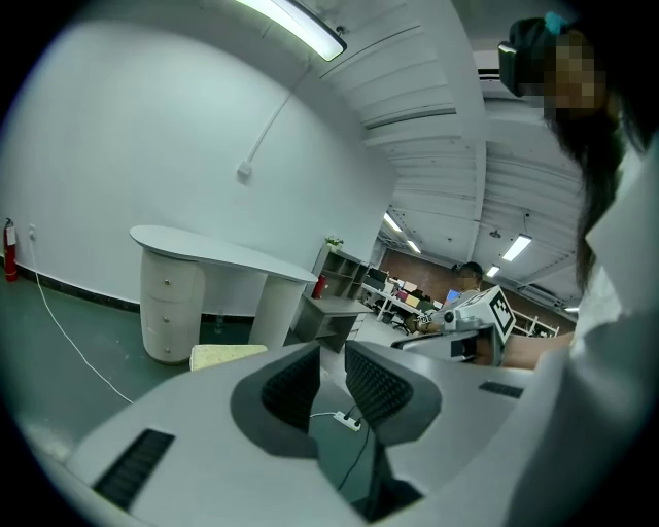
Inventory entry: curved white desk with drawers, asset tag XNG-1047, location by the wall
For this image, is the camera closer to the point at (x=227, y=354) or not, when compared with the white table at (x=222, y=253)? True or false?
True.

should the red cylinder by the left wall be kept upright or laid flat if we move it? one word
Upright

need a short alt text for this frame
Fisheye gripper view of an office

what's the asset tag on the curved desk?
XNG-1047

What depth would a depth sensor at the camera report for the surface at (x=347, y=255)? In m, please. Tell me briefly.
The depth is 1.82m.

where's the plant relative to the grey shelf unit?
The plant is on top of the grey shelf unit.

